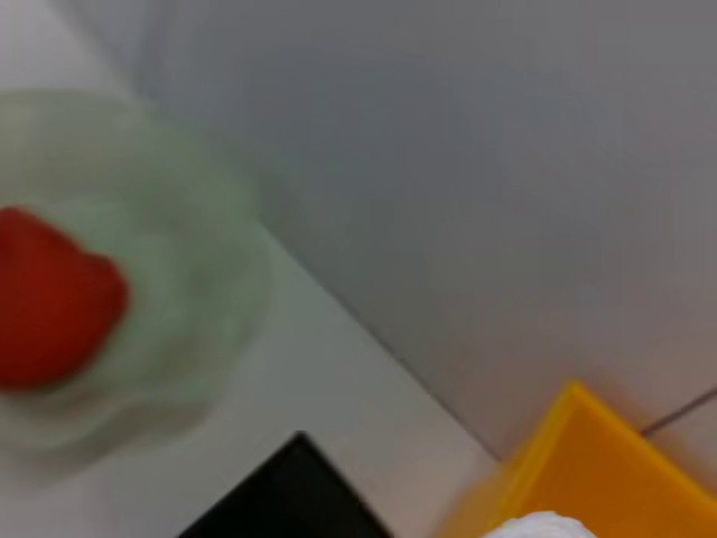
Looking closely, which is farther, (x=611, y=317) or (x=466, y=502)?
(x=466, y=502)

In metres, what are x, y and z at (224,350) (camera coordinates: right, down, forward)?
(-0.080, 0.045, 0.385)

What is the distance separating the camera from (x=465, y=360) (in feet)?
1.329

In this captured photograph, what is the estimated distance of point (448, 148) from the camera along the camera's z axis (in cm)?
34.4

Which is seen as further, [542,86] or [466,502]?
[466,502]

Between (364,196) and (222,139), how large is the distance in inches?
4.85

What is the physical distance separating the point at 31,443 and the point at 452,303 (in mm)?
231

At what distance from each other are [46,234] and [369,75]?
0.180 meters

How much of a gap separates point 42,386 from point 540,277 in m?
0.261

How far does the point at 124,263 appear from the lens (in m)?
0.408

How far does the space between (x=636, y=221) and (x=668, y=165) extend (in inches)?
1.15

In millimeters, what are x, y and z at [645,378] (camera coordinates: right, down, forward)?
(135, 52, 331)

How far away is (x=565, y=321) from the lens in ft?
1.137

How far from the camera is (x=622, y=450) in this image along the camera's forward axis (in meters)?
0.341

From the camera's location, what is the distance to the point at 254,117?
0.428m

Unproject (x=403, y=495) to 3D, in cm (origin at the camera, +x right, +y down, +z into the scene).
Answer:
(2.2, 13.1, 39.5)

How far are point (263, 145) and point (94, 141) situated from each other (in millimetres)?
100

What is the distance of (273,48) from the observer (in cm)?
39.2

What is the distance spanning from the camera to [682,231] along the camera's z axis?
0.288 meters

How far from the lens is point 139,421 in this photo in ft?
1.188

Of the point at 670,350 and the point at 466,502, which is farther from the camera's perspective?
the point at 466,502
